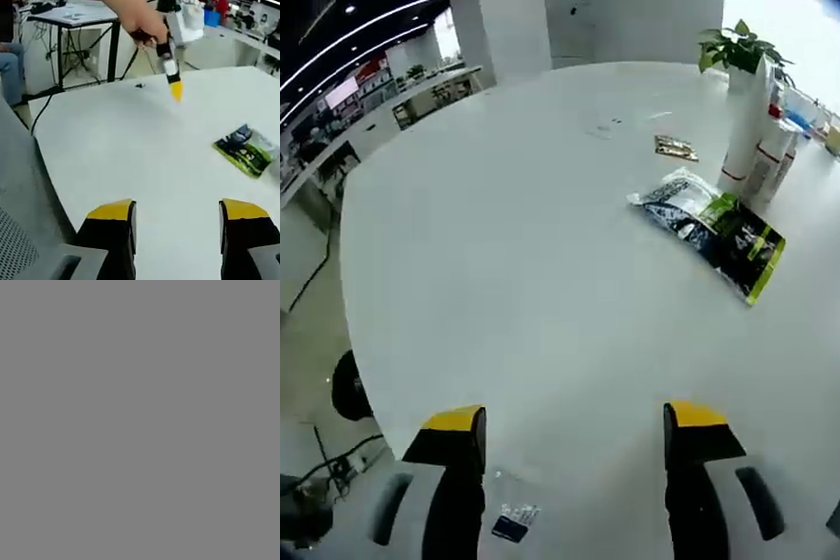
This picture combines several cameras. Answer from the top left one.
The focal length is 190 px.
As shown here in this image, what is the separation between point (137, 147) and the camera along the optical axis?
1.147 ft

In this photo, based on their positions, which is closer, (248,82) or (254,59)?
(248,82)

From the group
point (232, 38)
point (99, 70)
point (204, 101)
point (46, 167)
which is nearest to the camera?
point (46, 167)

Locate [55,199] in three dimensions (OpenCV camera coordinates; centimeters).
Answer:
(-12.2, 8.5, 24.6)

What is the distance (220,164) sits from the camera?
340mm

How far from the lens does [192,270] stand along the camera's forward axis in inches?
7.53

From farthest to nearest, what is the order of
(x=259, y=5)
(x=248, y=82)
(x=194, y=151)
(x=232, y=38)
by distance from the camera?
(x=259, y=5) > (x=232, y=38) > (x=248, y=82) > (x=194, y=151)

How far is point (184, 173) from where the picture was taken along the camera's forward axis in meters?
0.315

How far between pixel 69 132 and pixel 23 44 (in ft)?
4.960

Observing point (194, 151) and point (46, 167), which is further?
point (194, 151)

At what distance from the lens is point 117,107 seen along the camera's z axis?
1.441ft

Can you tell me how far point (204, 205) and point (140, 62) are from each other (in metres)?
2.800

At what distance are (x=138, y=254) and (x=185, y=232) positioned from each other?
0.071 m

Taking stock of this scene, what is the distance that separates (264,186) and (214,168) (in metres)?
0.107

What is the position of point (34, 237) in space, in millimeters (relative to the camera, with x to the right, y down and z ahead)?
(-135, 121, 190)

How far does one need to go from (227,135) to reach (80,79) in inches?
72.72

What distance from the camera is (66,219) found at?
227mm

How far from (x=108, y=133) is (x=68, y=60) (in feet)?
7.190

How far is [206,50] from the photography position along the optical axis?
2.570 metres

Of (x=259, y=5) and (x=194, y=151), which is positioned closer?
(x=194, y=151)

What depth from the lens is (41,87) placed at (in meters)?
1.627

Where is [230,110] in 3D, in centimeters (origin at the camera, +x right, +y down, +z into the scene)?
(26.3, -8.6, 51.7)

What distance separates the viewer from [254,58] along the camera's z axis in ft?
8.709
